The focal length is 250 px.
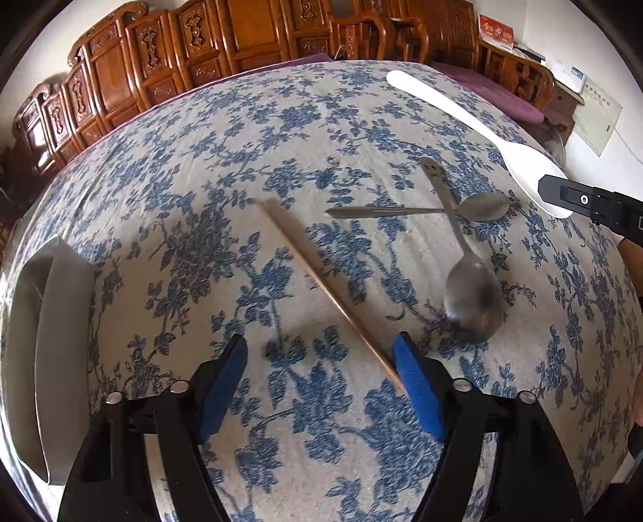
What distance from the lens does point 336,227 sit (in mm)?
159

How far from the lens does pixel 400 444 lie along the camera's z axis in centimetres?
9.6

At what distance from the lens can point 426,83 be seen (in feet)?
1.025

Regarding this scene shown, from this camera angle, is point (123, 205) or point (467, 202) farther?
point (123, 205)

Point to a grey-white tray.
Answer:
(52, 321)

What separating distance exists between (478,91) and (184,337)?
95.9 centimetres

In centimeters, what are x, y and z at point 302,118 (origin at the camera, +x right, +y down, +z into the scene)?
(-2.1, -17.6, 24.1)

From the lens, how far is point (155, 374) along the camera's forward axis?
118 millimetres

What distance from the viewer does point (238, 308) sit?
0.137 meters

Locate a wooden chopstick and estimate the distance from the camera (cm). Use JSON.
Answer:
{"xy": [321, 281], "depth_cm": 14.2}

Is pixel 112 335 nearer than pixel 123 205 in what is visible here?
Yes

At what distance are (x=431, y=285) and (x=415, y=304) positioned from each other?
0.017m

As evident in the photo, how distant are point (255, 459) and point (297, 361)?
5.9cm

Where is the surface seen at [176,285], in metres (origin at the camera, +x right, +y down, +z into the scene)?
(-0.098, 0.008, 0.147)

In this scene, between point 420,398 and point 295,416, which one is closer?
point 420,398

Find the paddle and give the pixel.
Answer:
[463,117]

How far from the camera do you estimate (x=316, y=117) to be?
9.43 inches

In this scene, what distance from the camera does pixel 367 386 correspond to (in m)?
0.113

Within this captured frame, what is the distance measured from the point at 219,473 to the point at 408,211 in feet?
0.666

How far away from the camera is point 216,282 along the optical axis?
0.146m
